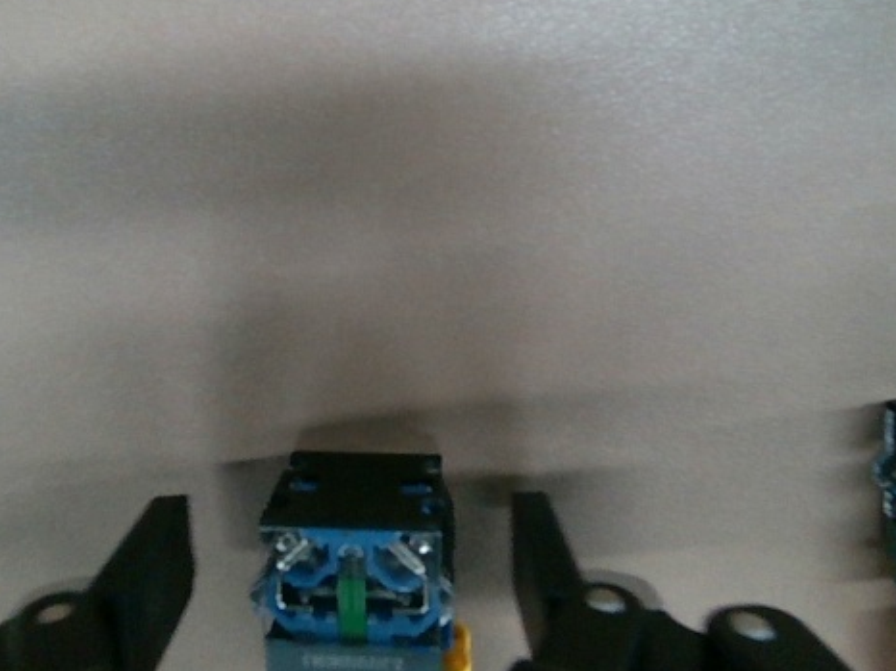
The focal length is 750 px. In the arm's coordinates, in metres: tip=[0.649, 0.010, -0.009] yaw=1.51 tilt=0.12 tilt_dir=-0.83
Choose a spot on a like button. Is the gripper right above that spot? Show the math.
Like button: at (354, 587)
Going straight down, the gripper lands at: (349, 521)
Gap right in the picture ≈ 0.006 m
Gap up in the picture ≈ 0.009 m, after correcting for the viewing angle (in raw pixels, the point is below the landing spot)
Picture right, in the arm's axes = (cos(yaw), sin(yaw)) = (cos(1.51), sin(1.51)) = (0.061, 0.998)
Picture up, in the arm's axes = (-sin(yaw), cos(yaw)) = (-0.998, 0.061)
Move = gap right × picture right + gap up × picture up = 0.006 × (0.061, 0.998) + 0.009 × (-0.998, 0.061) = (-0.009, 0.007) m
Target = tip + move = (0.649, 0.010) + (-0.009, 0.007) = (0.640, 0.017) m
Length of the move = √((-0.009)² + 0.007²) = 0.011 m
Lined up (within 0.02 m)? 0.011 < 0.02, so yes
